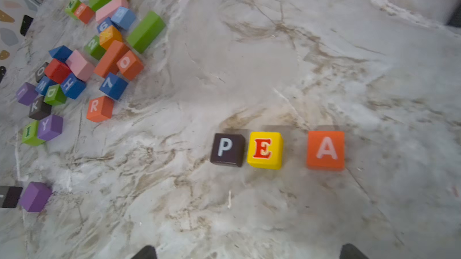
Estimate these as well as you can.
- Pulled directly away from the camera, would the green brick at (x=151, y=27) lead the way ahead of the dark block at (x=229, y=143)? Return JSON.
- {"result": "yes"}
- After rotating the photo 90 degrees clockwise, is the green brick at (x=151, y=27) lower or higher than the yellow block at (x=265, y=150)? Return JSON.
- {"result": "higher"}
- Which of the dark block at (x=229, y=143) or the green brick at (x=151, y=27) would a right-to-left scan of the image pass over first? Return JSON.
- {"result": "the dark block"}
- If a torch held at the camera lights two identical objects, which ends up lit more strongly, the yellow block at (x=265, y=150) or the green brick at (x=151, y=27)? Return JSON.
- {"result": "the yellow block"}
